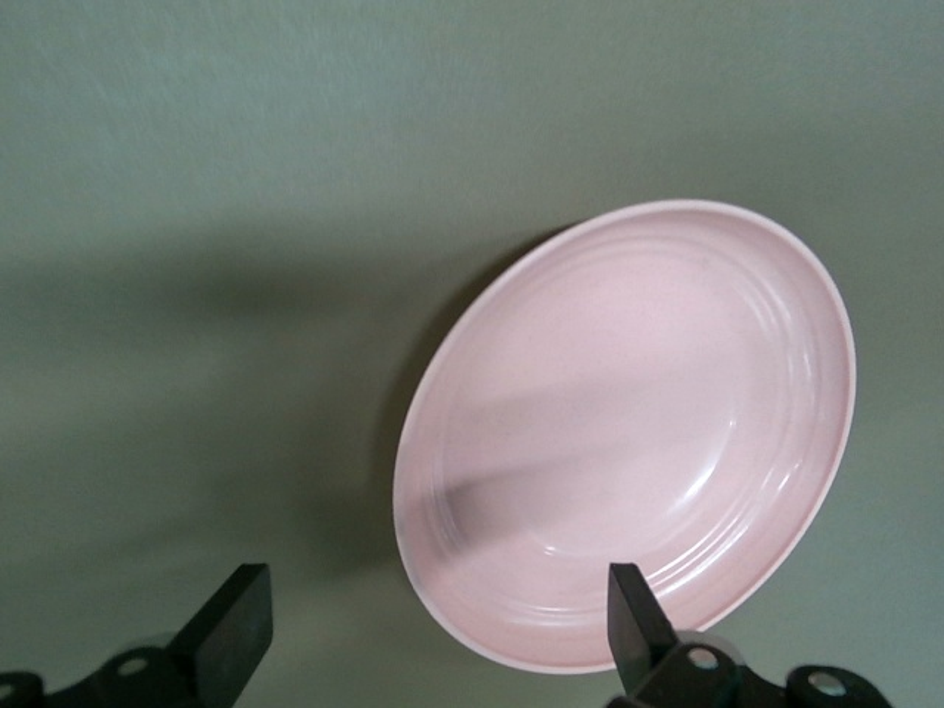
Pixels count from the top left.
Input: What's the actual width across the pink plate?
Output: 7.5 in
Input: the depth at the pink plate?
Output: 9.3 in
